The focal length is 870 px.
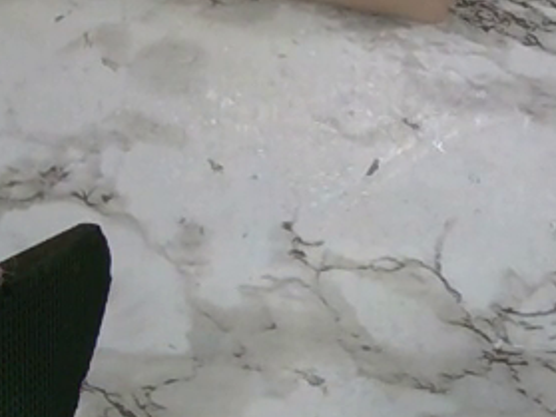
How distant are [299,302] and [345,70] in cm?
8.1

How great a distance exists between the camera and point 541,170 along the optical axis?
0.283 m

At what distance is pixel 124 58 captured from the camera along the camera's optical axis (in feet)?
1.040

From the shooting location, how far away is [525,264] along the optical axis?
0.284m

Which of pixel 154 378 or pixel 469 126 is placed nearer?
pixel 469 126

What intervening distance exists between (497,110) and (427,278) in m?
0.062

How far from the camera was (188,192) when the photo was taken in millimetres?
311

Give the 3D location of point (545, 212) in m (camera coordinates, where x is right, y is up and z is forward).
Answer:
(0.090, -0.002, 0.283)

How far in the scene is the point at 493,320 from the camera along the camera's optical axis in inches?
11.30

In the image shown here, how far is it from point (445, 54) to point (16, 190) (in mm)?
161

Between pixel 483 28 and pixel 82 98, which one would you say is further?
pixel 82 98

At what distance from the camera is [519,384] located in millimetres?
285

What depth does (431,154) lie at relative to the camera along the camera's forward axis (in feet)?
0.956

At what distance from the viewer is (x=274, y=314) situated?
0.999ft

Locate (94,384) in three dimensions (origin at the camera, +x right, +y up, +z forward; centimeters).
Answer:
(-6.2, -6.0, 32.0)

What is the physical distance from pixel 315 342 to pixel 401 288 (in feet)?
0.114

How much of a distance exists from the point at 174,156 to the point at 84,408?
0.093 meters

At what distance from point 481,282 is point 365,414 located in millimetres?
59

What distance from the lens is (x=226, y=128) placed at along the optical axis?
1.011 feet

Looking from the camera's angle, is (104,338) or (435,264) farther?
(104,338)

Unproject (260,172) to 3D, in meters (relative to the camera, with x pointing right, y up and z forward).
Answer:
(-0.005, 0.013, 0.305)
